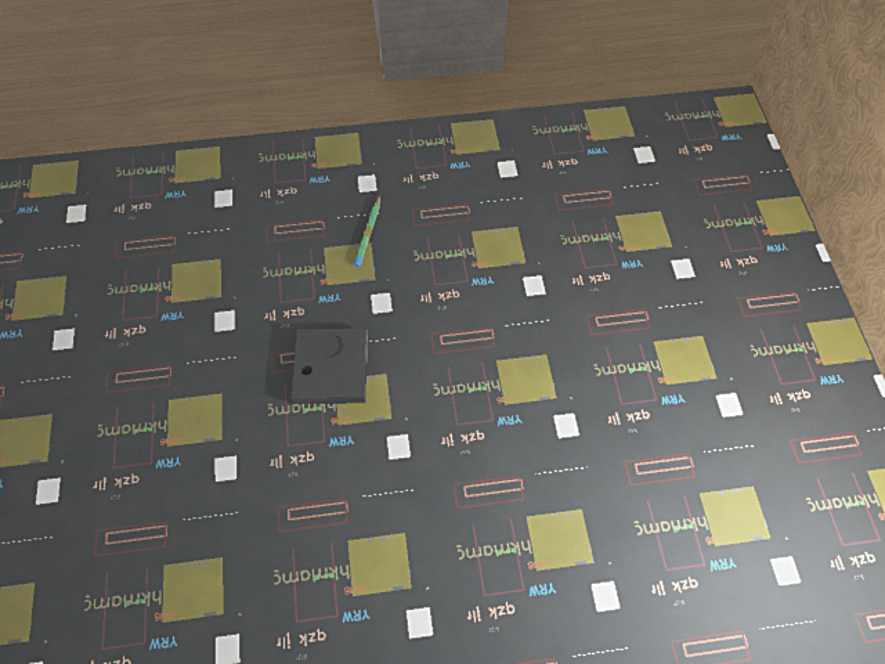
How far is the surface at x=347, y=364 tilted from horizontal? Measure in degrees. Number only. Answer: 0
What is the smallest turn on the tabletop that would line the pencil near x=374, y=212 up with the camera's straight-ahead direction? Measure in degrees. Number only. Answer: 12
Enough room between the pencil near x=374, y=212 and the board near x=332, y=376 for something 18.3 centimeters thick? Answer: No.
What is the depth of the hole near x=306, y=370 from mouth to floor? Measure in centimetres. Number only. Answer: 1.4
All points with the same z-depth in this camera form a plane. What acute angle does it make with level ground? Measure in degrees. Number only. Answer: 30
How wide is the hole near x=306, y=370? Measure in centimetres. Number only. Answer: 1.4
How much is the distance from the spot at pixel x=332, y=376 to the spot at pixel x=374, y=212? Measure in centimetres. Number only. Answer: 26.0
